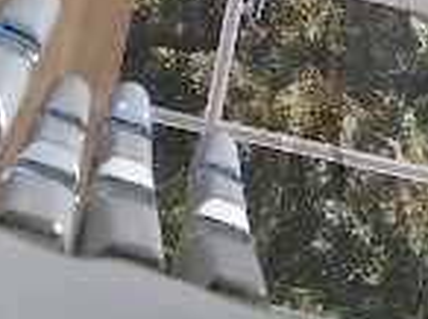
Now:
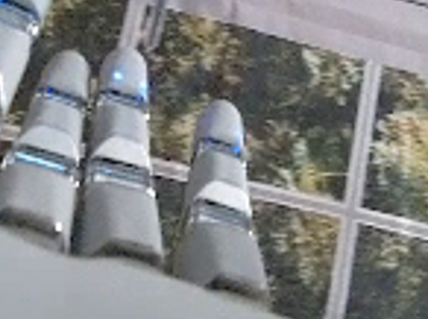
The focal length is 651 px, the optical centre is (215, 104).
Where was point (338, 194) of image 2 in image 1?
out of view
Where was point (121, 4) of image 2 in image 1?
out of view
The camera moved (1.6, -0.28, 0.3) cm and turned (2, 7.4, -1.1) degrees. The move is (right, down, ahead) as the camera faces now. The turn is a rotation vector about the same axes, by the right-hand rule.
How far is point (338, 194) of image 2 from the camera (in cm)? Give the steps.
Match in image 1: out of view, so can't triangulate
Depth ≈ 52.1 cm
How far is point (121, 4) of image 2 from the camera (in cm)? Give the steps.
Match in image 1: out of view, so can't triangulate
Depth ≈ 52.0 cm
